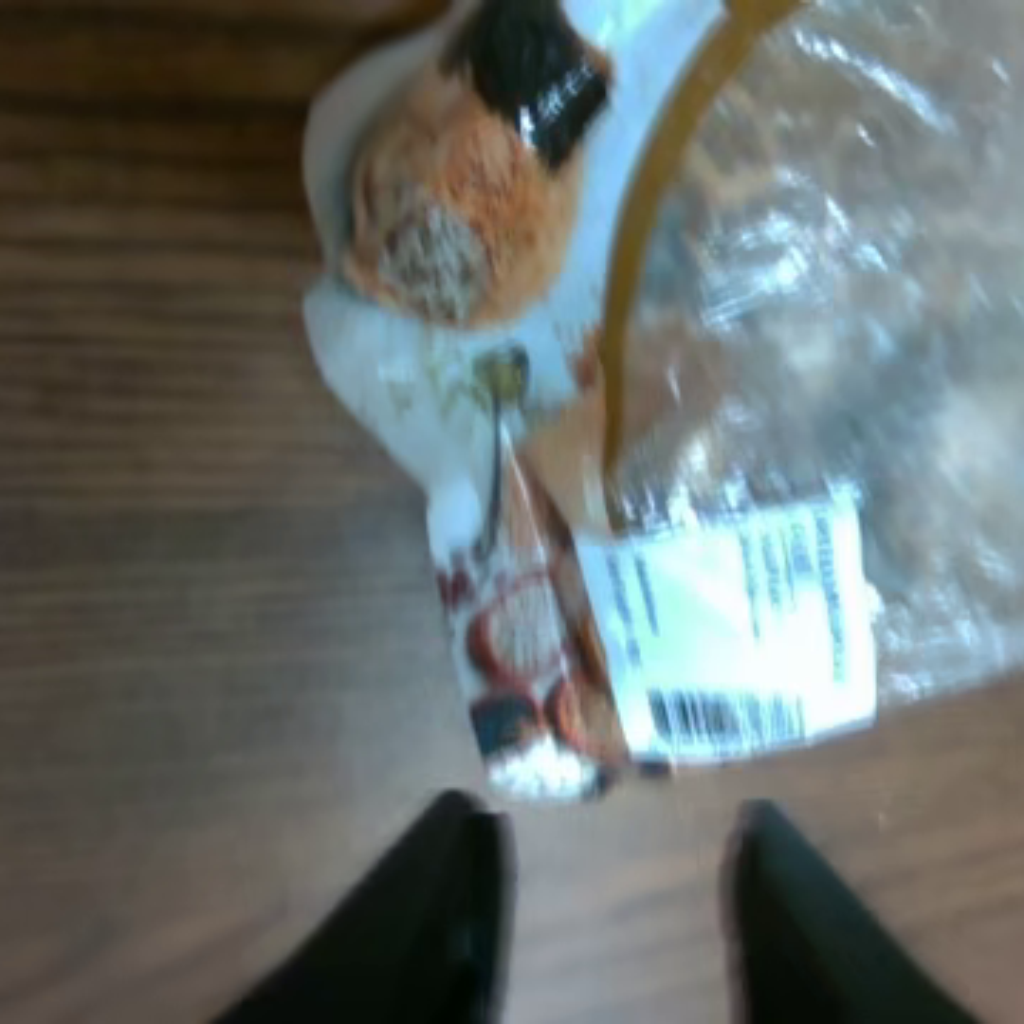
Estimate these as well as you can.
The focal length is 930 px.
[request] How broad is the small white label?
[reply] 1.5 inches
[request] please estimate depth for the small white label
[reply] 5.1 inches
